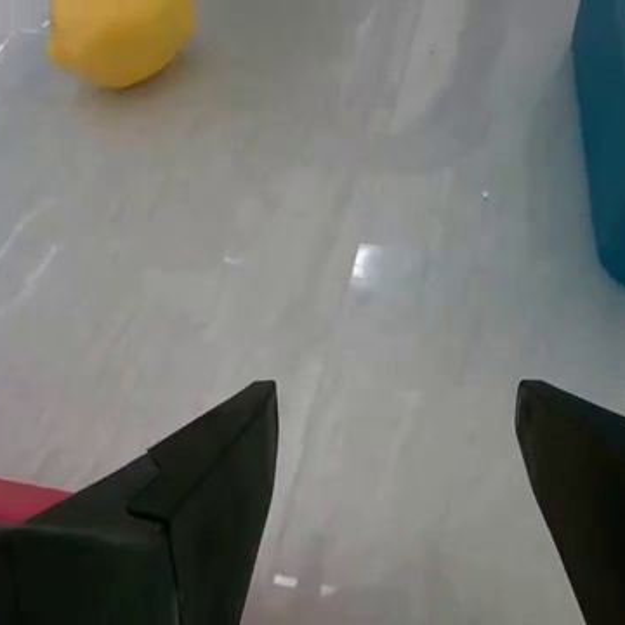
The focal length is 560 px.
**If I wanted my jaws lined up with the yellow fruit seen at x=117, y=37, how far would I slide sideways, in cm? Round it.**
11 centimeters left to line up with the yellow fruit seen at x=117, y=37.

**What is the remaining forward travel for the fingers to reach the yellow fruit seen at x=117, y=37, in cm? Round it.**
Around 18 centimeters to go.

